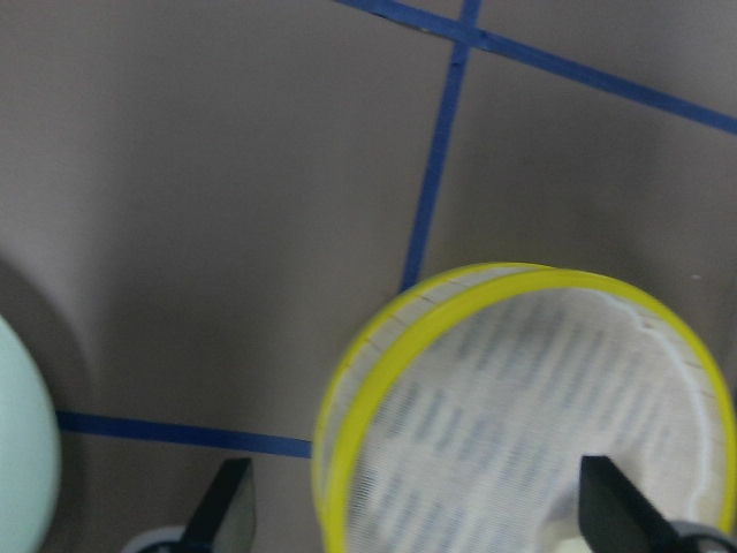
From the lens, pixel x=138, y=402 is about 27.3 centimeters away.
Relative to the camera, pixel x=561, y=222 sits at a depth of 31.3 centimeters.
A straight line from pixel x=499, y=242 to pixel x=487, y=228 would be 1.1 centimeters long.
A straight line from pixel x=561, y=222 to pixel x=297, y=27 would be 18.2 centimeters long.
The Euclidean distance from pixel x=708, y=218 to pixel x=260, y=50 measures 28.7 centimeters.
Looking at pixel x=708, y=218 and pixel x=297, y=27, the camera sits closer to pixel x=297, y=27.
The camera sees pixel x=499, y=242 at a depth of 30.6 centimeters.
